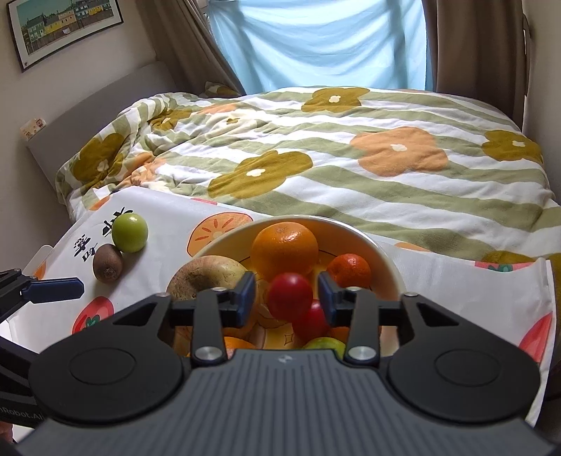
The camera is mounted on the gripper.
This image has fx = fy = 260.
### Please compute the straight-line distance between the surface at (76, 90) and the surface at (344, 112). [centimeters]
146.9 cm.

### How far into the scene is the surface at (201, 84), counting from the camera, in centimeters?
168.0 cm.

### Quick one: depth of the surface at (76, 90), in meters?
1.024 m.

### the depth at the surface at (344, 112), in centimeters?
92.1 cm.

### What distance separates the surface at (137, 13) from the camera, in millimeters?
1209 mm.

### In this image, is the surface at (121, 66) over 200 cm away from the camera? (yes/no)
No.

